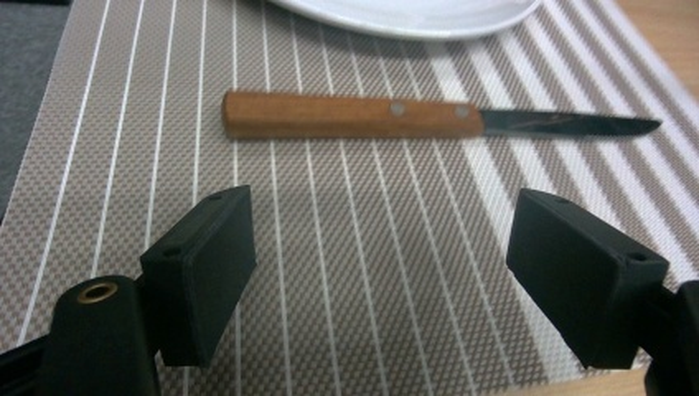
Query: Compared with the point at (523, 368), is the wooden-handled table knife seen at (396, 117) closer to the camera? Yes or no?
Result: No.
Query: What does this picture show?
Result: A gripper's two dark jaws are open over a striped placemat, with a wooden-handled knife and the edge of a white dish in view.
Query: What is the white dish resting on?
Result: A striped placemat
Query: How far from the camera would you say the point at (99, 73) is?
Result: About 132 millimetres.
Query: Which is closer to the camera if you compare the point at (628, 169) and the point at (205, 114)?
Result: Closer: the point at (205, 114)
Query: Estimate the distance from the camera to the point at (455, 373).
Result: 102 millimetres from the camera.
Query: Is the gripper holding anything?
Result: No, there is nothing between its open jaws.
